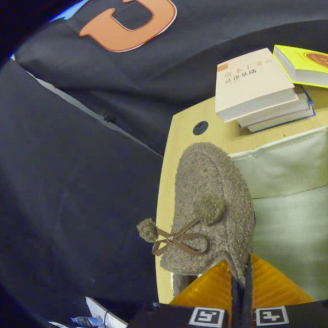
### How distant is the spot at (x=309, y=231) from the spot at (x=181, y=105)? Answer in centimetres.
67.7 centimetres

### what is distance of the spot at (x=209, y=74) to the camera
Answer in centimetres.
60.0 centimetres

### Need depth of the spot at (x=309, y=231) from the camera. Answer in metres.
0.220 metres

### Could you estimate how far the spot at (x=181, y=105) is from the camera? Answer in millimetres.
741 millimetres

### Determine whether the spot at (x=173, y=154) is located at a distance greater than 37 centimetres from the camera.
yes

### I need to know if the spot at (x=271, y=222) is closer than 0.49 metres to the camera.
yes

